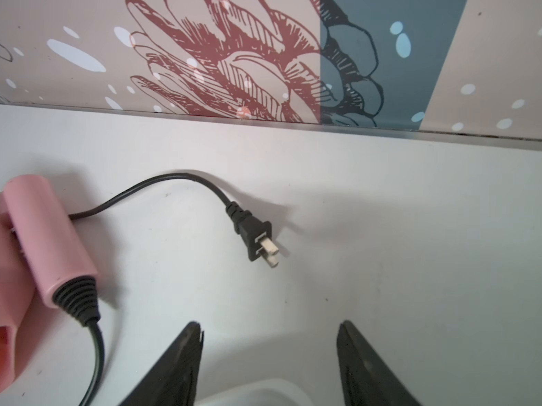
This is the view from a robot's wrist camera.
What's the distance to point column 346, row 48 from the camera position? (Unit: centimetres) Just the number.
17.5
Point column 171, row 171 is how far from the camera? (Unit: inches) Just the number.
8.6
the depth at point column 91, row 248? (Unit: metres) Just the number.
0.198
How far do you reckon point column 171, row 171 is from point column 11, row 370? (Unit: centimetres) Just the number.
16.6
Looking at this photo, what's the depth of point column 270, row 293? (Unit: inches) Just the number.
6.0
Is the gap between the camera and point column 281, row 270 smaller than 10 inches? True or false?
True.
